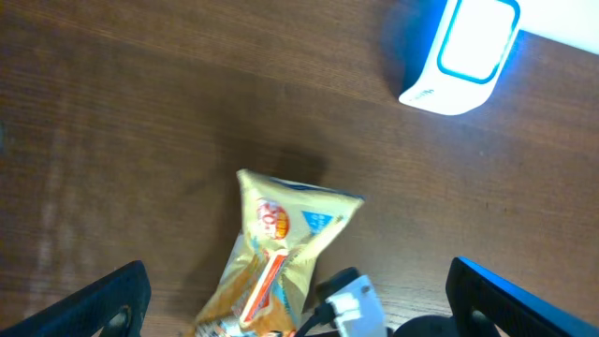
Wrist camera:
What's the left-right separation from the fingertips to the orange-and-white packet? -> 0.4cm left
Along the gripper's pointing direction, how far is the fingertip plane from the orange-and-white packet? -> About 15.5cm
